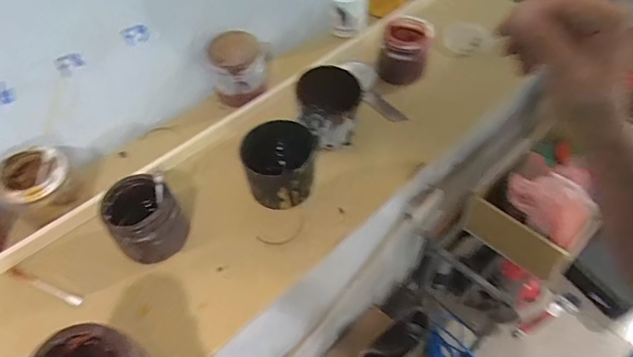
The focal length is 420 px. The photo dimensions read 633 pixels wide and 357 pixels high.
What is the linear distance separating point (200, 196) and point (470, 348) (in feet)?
4.084

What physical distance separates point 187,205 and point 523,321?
1.509m

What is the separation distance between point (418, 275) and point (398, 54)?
1.196 meters

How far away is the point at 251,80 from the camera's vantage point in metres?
0.434

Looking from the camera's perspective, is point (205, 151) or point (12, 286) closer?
point (12, 286)

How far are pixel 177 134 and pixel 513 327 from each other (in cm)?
145.6

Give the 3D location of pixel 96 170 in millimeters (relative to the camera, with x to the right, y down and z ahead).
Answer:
(-217, -8, 417)

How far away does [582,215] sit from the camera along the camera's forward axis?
98.5 centimetres

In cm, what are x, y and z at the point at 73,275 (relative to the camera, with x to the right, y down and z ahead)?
(-20.0, 8.0, 34.8)

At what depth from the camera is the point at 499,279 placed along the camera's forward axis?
1540mm

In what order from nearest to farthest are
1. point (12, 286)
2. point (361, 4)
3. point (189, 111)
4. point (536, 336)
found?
point (12, 286), point (189, 111), point (361, 4), point (536, 336)

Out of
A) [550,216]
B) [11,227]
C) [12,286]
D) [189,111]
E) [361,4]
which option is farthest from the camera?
[550,216]

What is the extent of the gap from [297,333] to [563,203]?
759 millimetres

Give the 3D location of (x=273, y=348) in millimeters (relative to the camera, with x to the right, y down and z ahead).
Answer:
(-113, 442, 1099)

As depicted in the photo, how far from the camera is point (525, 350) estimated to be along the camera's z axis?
1.481 metres

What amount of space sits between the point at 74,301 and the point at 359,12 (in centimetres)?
41.8

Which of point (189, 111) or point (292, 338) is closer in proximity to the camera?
point (189, 111)

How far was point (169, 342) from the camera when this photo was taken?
1.028 feet

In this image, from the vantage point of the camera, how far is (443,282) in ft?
4.939

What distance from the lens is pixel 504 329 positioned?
1495 mm

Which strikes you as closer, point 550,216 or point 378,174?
point 378,174

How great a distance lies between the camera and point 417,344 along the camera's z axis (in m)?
1.293

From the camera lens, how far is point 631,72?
4.263 ft
